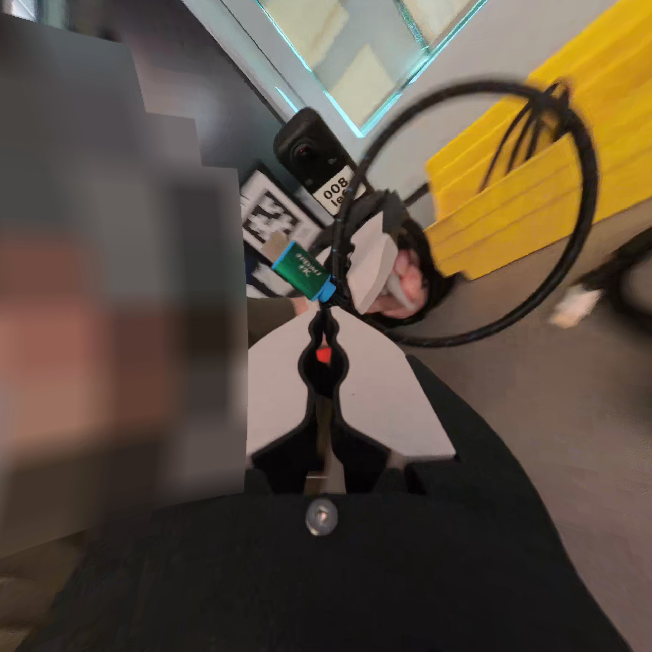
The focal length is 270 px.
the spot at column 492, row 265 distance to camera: 12.7 in
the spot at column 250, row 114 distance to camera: 47.6 in
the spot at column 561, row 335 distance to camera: 9.1 in
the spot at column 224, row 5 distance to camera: 79.2 in
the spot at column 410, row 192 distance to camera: 104.2 in
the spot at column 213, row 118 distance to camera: 49.3 in
